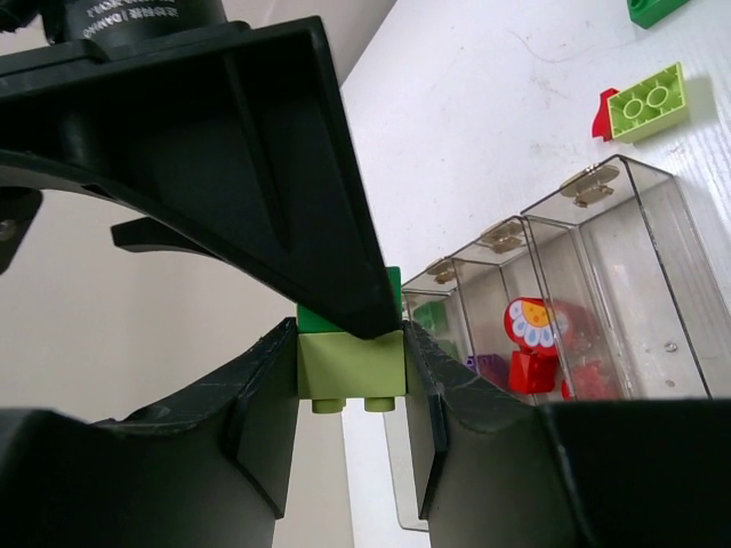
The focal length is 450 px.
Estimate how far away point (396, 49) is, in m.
0.624
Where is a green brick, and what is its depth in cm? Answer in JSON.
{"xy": [653, 105], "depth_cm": 29.5}
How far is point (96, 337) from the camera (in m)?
0.553
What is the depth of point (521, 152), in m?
0.418
